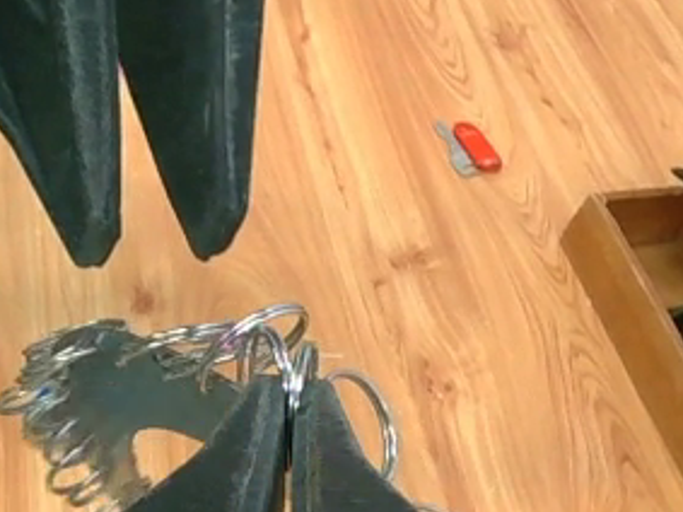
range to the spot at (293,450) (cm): 11
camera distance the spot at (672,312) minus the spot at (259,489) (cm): 46
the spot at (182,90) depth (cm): 16
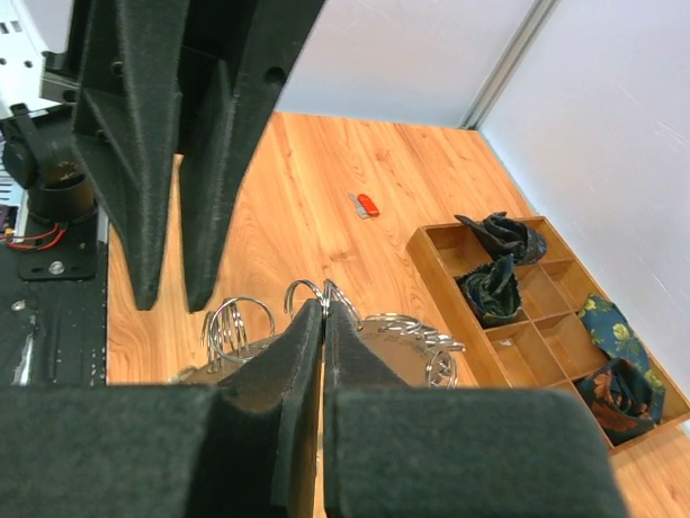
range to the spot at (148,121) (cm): 13
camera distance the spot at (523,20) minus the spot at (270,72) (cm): 68
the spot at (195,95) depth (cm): 15
